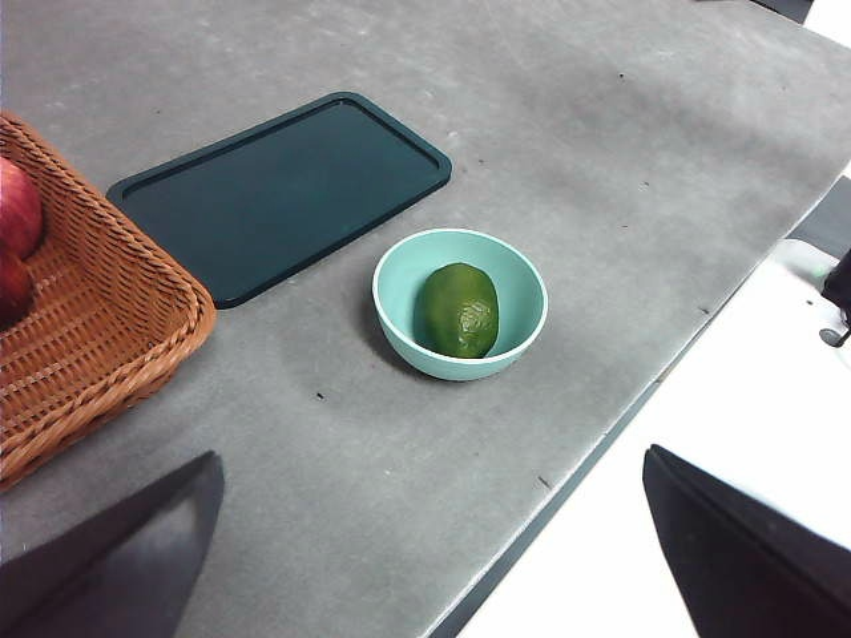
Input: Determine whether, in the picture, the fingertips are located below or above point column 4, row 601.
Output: above
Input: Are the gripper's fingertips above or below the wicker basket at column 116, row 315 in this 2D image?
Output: below
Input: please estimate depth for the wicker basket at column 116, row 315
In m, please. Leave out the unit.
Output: 0.417
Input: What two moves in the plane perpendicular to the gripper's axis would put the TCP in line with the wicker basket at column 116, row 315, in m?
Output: left 0.220 / down 0.073
